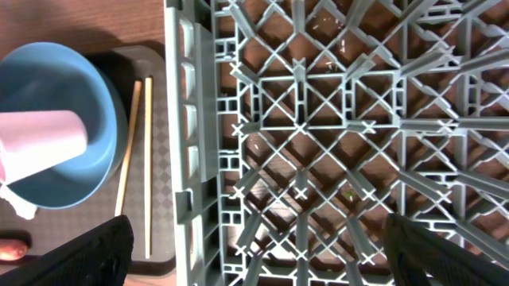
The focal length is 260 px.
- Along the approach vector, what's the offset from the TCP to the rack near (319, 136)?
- 19.5 cm
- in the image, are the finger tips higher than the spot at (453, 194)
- no
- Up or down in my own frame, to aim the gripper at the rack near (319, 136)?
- down
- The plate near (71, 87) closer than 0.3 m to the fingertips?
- no
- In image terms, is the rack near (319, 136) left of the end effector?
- no
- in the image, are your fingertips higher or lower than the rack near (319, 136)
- lower
